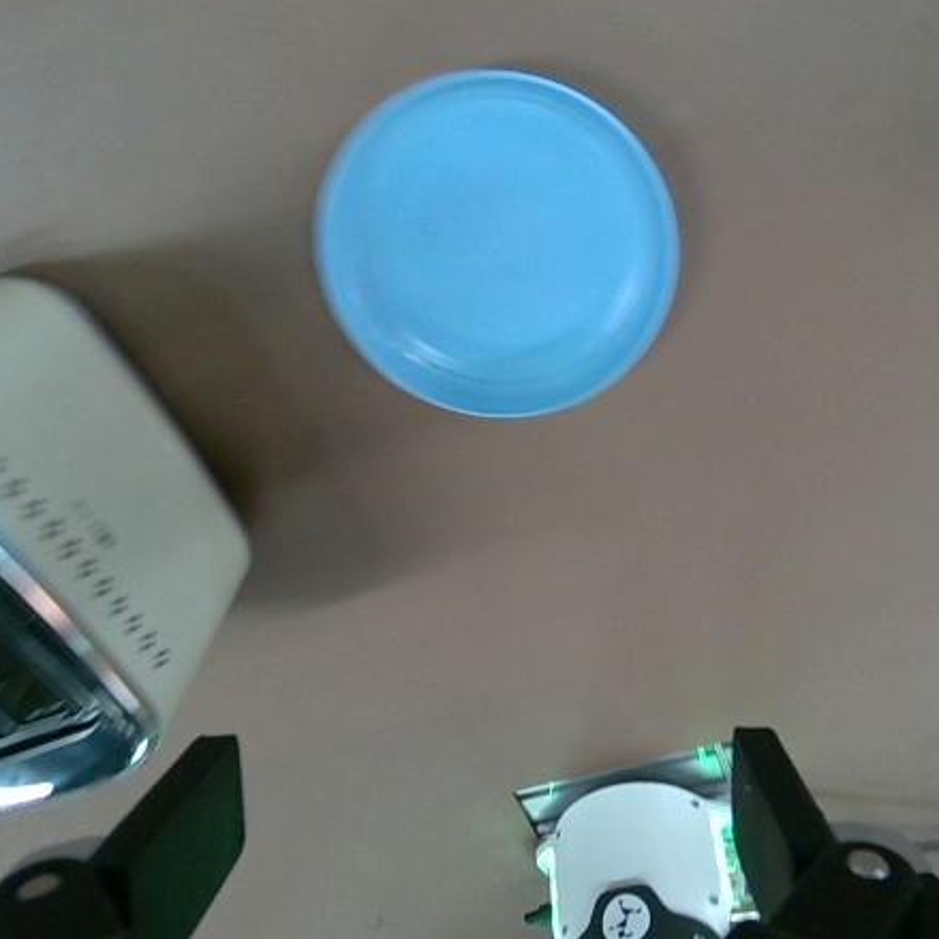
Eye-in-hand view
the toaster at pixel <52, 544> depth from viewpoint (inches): 15.8
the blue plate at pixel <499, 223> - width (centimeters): 20.0
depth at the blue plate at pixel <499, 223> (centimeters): 47.0
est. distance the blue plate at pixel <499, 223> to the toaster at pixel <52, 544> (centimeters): 28.4
